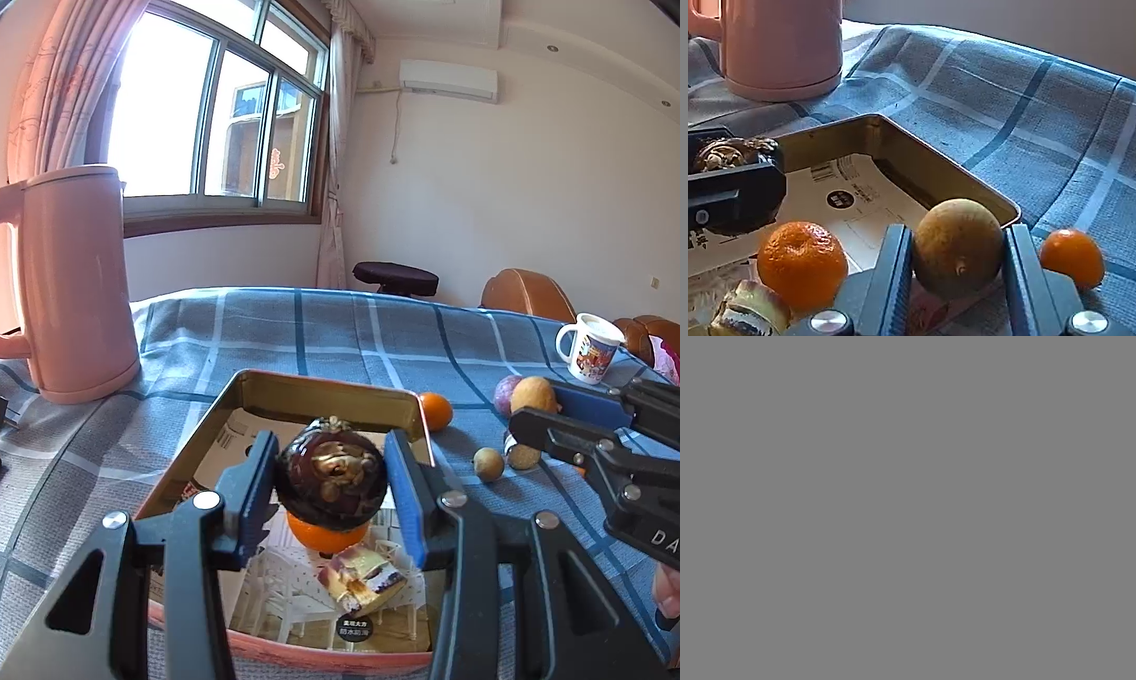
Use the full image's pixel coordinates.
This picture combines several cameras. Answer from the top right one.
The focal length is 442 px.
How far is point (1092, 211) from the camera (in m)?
0.320
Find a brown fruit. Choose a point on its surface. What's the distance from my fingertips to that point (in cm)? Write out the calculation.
Where the fingertips would meet: pixel (956, 245), depth ≈ 12.9 cm
Brown fruit: pixel (957, 246), depth ≈ 11.0 cm
Ahead = object depth - fingertip depth = 11.0 - 12.9 = -1.9 cm
Right of the fingertips ≈ 0.0 cm
Down from the fingertips ≈ -0.5 cm
Distance = √(ahead² + right² + down²) = √((-1.9)² + 0.0² + (-0.5)²) = 2.0 cm
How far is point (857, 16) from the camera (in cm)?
120.4
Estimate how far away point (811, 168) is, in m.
0.312
